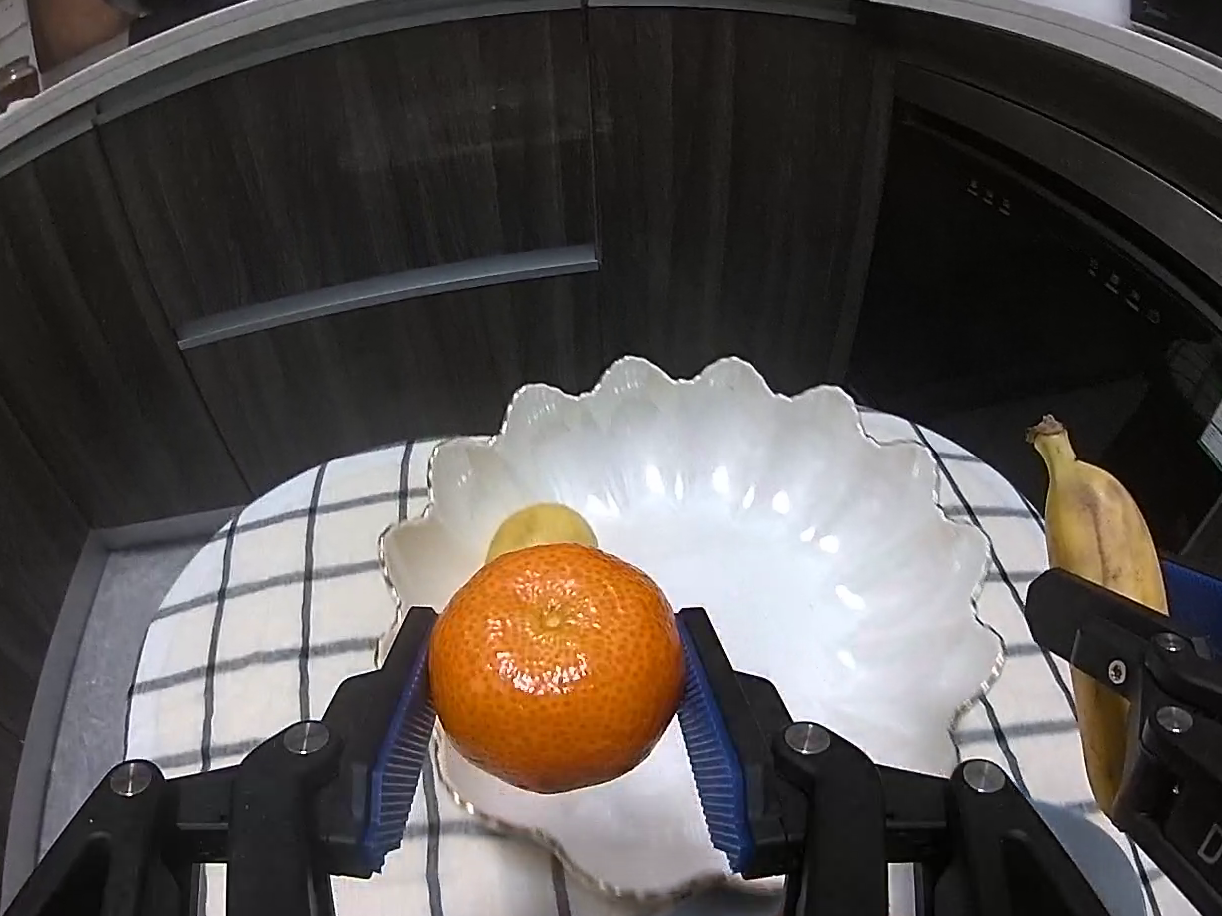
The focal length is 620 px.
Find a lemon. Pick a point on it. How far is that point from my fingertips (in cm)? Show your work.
Where the fingertips would meet: pixel (554, 626), depth: about 13.1 cm
Lemon: pixel (538, 525), depth: about 28.4 cm
Ahead = object depth - fingertip depth = 28.4 - 13.1 = 15.3 cm
Right of the fingertips: about -0.8 cm
Down from the fingertips: about -0.7 cm
Distance = sqrt(ahead^2 + right^2 + down^2) = sqrt(15.3^2 + (-0.8)^2 + (-0.7)^2) = 15.3 cm
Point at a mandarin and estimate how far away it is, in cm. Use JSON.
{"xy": [554, 655], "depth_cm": 9.1}
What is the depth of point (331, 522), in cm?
38.0
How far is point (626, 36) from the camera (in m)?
0.569
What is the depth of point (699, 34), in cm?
57.3
